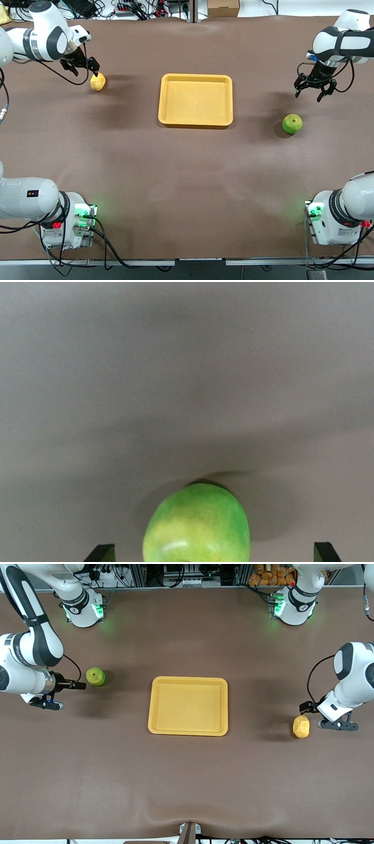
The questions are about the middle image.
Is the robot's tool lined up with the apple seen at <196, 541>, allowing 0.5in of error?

No

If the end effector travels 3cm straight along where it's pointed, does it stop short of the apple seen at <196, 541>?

Yes

